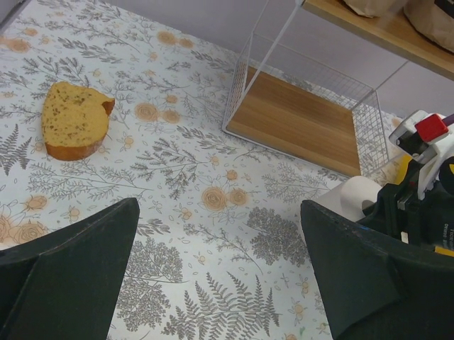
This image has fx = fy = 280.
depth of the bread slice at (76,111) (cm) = 38.6
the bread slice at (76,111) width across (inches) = 3.3
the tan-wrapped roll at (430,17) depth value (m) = 0.342
